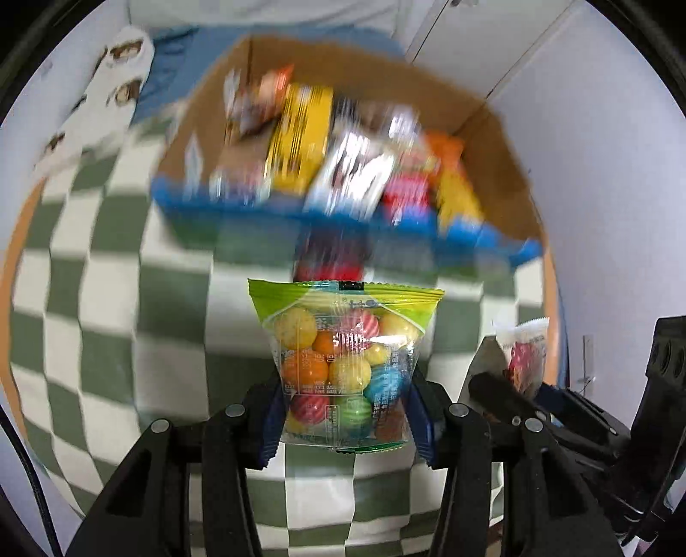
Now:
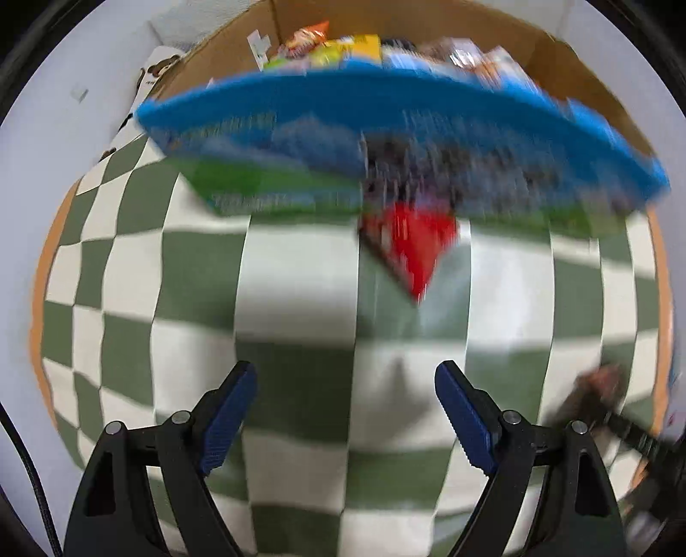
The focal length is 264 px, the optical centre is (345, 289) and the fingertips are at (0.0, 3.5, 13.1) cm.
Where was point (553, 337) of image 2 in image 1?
[434, 351]
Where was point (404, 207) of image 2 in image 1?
[328, 265]
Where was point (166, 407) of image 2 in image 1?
[146, 407]
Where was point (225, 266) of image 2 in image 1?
[194, 292]
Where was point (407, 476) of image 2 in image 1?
[331, 450]
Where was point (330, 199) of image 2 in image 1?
[276, 250]
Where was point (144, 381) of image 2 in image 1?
[124, 386]
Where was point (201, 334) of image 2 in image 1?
[175, 347]
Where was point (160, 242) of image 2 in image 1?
[136, 266]
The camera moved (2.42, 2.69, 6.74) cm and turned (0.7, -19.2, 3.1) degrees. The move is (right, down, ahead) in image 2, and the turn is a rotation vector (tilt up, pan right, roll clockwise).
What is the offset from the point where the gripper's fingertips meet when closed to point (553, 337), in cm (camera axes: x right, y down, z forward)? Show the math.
Same point in image 1: (434, 351)
Lens distortion: too large to triangulate
Depth ≈ 15.0 cm
Right of the camera ≈ 15.7 cm
Down from the camera ≈ 3.7 cm
Offset = (right, down, depth) - fingertips = (15.7, 3.7, 15.0) - (0.0, 3.5, 13.1) = (15.7, 0.2, 1.9) cm
Between the fingers? no
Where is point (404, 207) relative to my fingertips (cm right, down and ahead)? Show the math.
Same point in image 1: (328, 265)
Lens distortion: small
With the camera's turn undone = (328, 265) rotated by (-0.7, 19.2, -3.1) degrees = (417, 266)
Shift in y = 266 - 207 = 59 px
Pixels from centre = 266 - 289 = -23 px
Depth = (focal length × move down - pixels from centre × move ahead) / shift = (264 × 2.69 - (-23) × 6.74) / 59 = (710.16 - (-155.02)) / 59 = 865.18 / 59 = 14.7 cm
Right of the camera ≈ 3.4 cm
Down from the camera ≈ -4.8 cm
Offset = (right, down, depth) - fingertips = (3.4, -4.8, 14.7) - (0.0, 3.5, 13.1) = (3.4, -8.3, 1.6) cm
Between the fingers? no
